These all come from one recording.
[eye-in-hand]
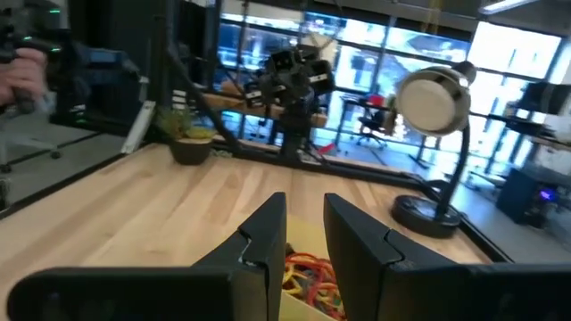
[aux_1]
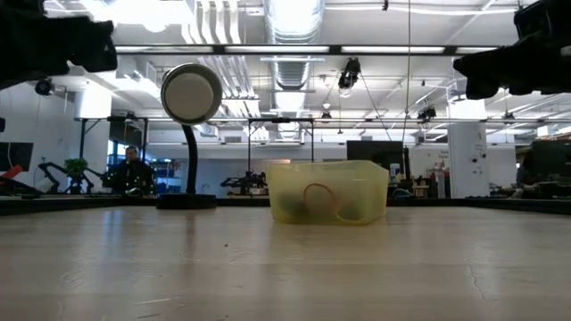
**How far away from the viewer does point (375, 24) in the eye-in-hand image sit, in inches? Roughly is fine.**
158 inches

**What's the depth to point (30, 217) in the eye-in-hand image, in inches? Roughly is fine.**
15 inches

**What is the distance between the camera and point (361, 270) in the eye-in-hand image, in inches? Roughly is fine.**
3 inches

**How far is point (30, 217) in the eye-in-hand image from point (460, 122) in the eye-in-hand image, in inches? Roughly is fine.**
25 inches

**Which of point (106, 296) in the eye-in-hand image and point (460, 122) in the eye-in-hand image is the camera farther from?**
point (460, 122) in the eye-in-hand image

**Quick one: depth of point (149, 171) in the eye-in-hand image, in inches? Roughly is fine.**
23 inches

